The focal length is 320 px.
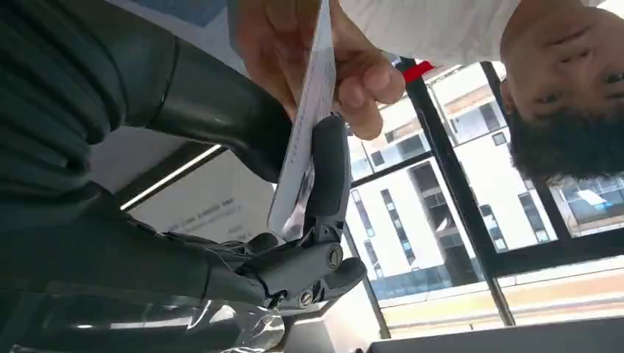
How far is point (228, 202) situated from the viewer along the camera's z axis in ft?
10.518

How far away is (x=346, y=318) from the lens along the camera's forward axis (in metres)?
3.113

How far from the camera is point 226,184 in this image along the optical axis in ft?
10.605

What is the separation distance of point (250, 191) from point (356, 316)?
1673mm

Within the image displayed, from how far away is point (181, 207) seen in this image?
3425mm

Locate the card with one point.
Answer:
(305, 124)

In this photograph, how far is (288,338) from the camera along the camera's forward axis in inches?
120.25

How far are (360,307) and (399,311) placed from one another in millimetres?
651

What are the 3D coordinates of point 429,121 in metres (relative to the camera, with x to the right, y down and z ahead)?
(1.274, -0.622, 3.464)

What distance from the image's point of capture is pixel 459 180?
3.344 m

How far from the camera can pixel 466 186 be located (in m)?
3.321

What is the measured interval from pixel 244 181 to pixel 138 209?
1.475 metres

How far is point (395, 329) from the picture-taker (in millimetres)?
3701

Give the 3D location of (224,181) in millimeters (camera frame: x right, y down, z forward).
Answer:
(-892, 26, 3241)
